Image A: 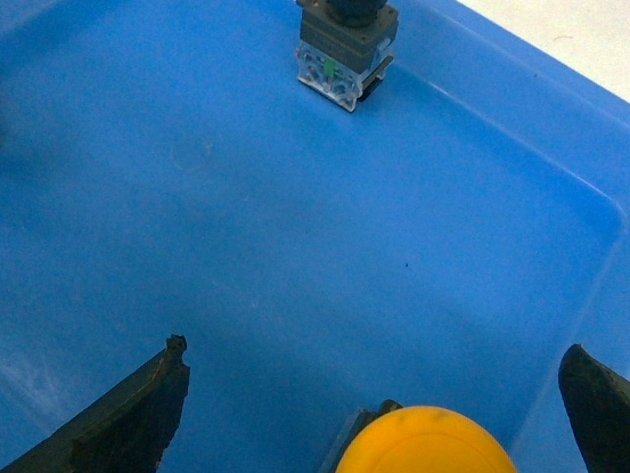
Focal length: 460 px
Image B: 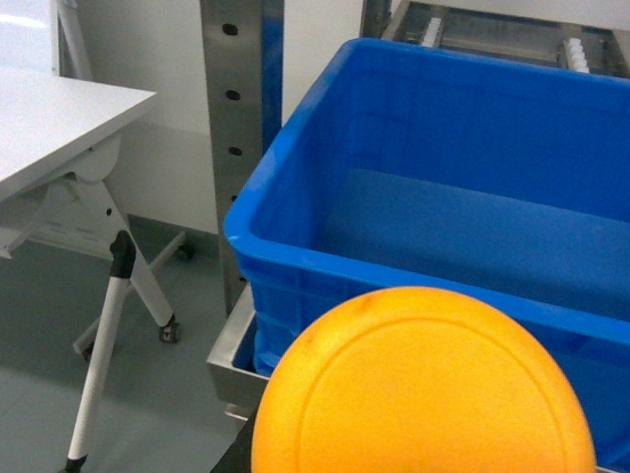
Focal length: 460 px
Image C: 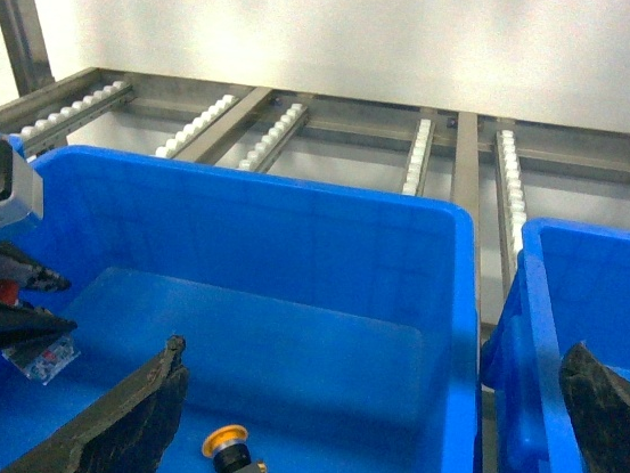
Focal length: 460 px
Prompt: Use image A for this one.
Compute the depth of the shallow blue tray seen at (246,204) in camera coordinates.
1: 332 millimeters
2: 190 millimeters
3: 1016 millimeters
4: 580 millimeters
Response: 2

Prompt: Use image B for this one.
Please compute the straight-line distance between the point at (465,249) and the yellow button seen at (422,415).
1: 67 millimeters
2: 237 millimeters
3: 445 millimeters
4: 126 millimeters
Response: 3

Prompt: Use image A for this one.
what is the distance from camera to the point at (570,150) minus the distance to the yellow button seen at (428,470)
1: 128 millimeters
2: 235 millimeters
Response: 1

